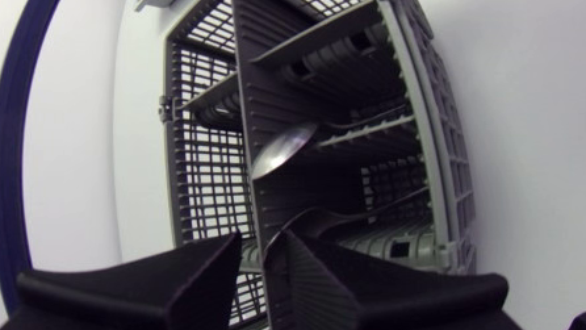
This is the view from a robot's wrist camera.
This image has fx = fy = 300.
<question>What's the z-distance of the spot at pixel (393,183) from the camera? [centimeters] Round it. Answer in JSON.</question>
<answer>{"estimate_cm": 20}</answer>
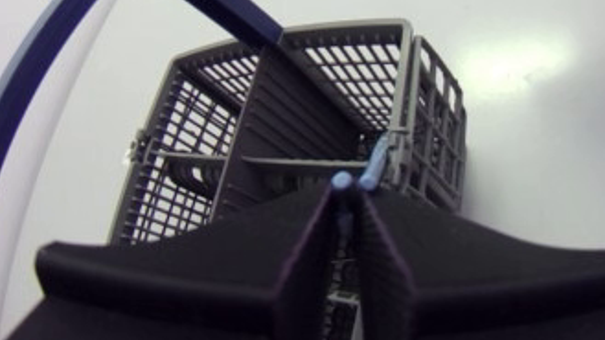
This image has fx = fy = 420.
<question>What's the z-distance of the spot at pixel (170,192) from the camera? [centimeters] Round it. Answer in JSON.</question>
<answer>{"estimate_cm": 24}</answer>
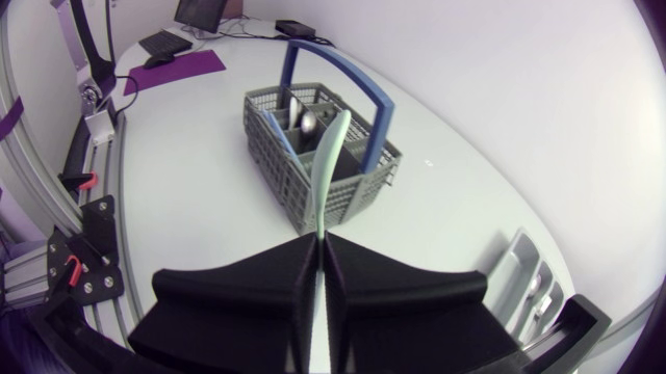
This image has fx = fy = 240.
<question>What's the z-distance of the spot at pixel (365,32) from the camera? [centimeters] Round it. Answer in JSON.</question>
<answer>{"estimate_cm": 86}</answer>
